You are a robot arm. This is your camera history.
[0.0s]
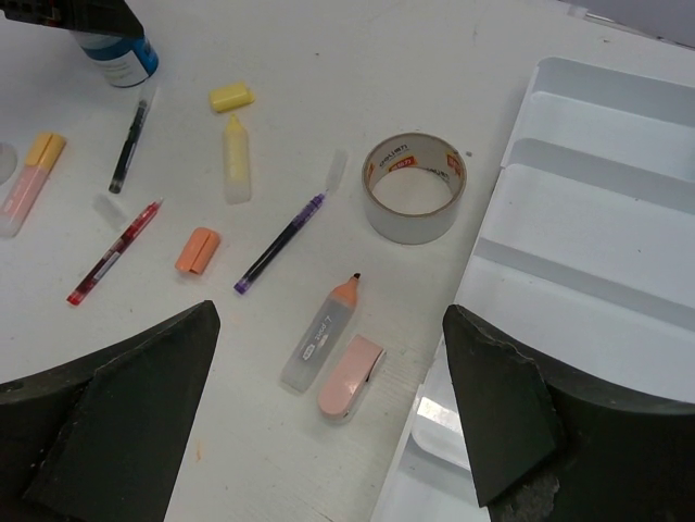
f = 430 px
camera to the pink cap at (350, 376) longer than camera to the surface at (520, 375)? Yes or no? yes
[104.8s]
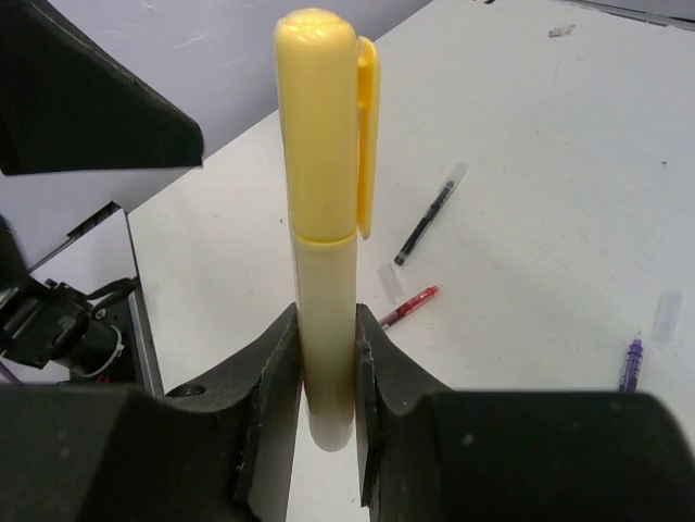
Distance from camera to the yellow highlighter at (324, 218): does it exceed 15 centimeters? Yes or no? no
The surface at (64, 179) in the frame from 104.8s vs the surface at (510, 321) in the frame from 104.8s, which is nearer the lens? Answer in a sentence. The surface at (510, 321) in the frame from 104.8s is the nearer one.
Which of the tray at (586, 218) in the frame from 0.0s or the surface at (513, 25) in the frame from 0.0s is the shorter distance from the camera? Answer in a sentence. The nearer one is the tray at (586, 218) in the frame from 0.0s.
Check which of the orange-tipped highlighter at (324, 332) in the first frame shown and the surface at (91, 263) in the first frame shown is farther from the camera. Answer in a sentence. The more distant is the surface at (91, 263) in the first frame shown.
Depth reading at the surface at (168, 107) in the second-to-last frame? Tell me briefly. Looks like 45.7 centimeters.
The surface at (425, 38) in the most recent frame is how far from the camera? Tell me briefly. About 66.8 centimeters from the camera.
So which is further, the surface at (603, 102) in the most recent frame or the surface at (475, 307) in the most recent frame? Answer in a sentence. The more distant is the surface at (603, 102) in the most recent frame.
